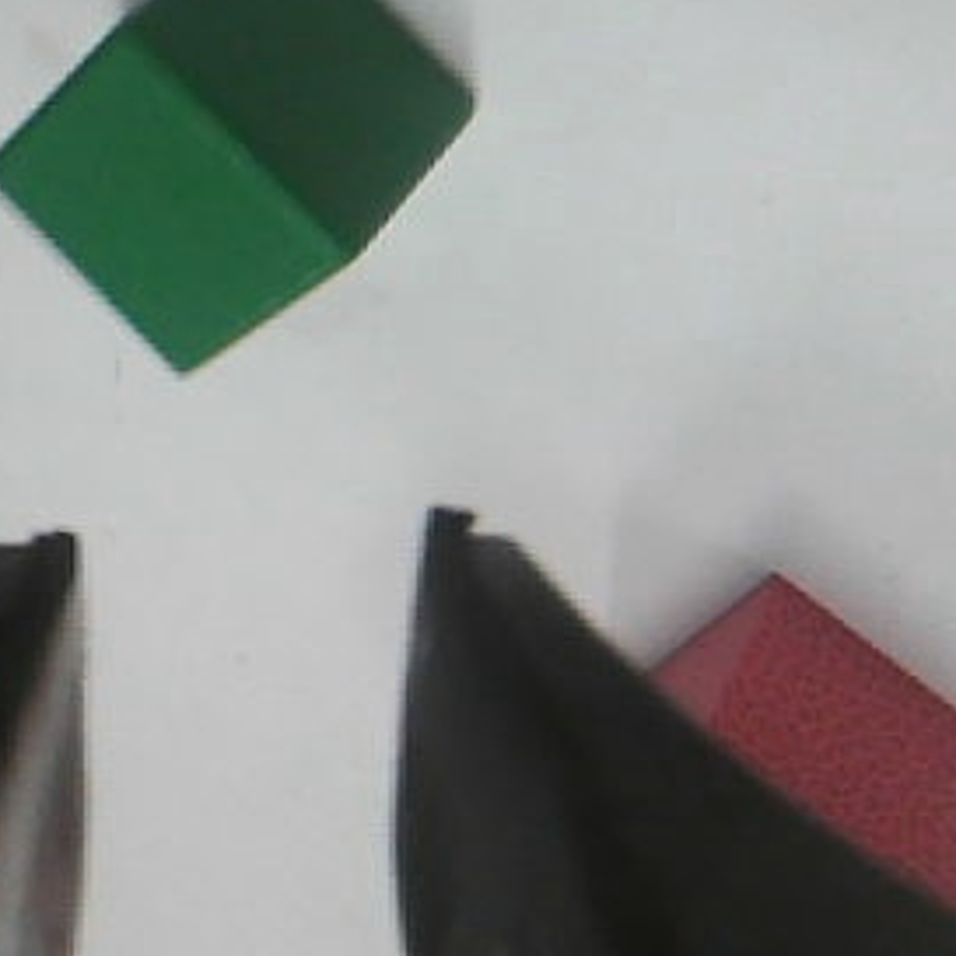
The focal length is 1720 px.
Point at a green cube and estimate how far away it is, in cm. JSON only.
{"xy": [253, 120], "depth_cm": 24.1}
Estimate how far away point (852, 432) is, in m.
0.273
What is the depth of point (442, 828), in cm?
10.1
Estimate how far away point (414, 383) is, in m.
0.317
